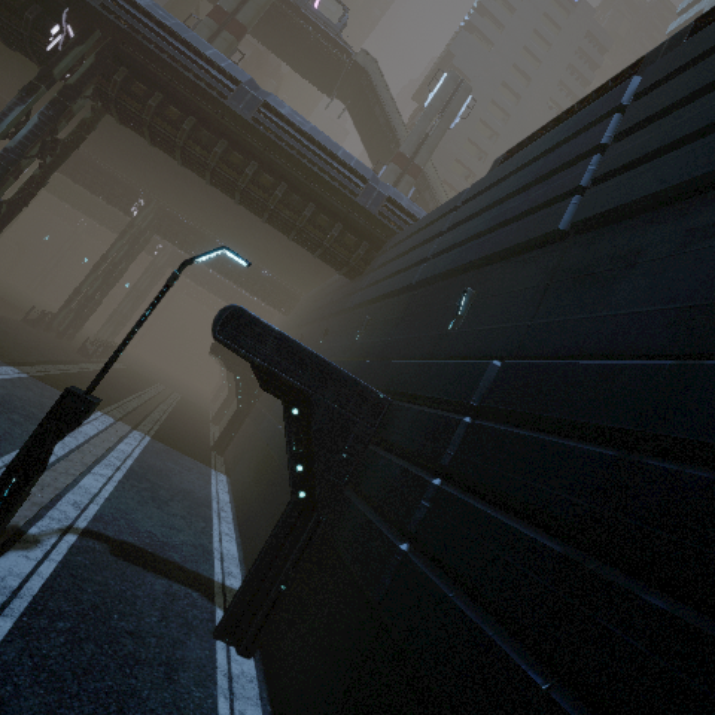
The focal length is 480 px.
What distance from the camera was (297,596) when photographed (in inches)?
354

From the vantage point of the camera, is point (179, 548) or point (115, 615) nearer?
point (115, 615)

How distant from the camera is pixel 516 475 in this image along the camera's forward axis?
514cm

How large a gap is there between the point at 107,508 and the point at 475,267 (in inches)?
385

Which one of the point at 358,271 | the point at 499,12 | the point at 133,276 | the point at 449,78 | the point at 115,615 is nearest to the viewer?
the point at 115,615

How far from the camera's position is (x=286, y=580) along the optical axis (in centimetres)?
880

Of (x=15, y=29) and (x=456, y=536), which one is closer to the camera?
(x=456, y=536)

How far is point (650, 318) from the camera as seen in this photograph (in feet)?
15.9

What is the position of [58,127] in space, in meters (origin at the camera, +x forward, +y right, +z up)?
(19.29, -11.75, 9.18)

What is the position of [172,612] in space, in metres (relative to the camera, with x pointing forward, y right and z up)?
(8.79, -3.08, -4.27)

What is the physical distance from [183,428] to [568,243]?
2531 cm

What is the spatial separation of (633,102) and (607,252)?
3.54 meters

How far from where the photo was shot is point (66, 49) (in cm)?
1710

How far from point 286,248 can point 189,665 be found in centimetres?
2482

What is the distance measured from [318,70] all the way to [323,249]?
22.7 metres

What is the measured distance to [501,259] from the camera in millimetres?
8992

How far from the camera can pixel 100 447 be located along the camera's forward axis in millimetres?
15717

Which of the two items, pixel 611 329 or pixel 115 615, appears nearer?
pixel 611 329

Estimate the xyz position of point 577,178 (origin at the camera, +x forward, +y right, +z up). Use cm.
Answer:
(762, 376, 307)

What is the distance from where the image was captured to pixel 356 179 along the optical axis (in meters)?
19.2

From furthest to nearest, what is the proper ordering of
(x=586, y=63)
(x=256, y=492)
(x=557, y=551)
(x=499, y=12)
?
(x=586, y=63) > (x=499, y=12) > (x=256, y=492) > (x=557, y=551)

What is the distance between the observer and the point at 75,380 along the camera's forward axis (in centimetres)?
2413

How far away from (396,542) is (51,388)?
59.9ft
